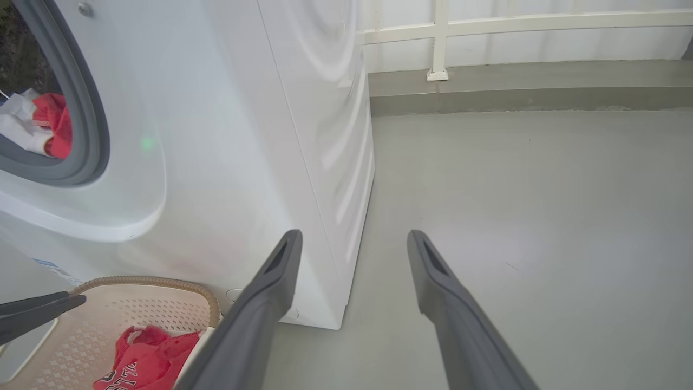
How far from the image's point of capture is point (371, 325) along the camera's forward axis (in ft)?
1.402

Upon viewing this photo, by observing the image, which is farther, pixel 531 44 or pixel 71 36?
pixel 531 44

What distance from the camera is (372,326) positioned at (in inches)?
16.76

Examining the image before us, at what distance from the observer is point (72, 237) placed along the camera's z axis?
345mm

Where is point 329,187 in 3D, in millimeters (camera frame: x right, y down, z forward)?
(-20, -36, 316)

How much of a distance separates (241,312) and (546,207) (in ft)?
2.135

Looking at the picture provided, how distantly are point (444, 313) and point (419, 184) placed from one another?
620 mm

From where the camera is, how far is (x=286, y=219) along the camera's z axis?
0.748 ft

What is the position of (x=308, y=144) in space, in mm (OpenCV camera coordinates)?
(-35, -68, 246)

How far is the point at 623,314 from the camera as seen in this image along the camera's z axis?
1.224 feet

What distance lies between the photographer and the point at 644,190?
530mm

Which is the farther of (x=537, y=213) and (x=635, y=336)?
(x=537, y=213)

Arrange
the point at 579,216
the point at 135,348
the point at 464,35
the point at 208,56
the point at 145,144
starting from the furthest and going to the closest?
the point at 464,35 → the point at 579,216 → the point at 135,348 → the point at 145,144 → the point at 208,56

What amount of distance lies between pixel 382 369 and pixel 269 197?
0.309 meters

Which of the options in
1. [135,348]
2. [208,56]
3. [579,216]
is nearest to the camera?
[208,56]

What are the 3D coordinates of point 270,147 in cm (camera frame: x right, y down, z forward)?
(-5.2, -4.9, 18.5)

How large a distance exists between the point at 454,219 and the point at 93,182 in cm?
58.0

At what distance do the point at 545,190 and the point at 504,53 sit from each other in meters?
0.681

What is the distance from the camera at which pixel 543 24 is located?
789 millimetres

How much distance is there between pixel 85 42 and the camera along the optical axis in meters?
0.165

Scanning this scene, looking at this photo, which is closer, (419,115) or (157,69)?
(157,69)

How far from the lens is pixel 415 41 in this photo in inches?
37.43
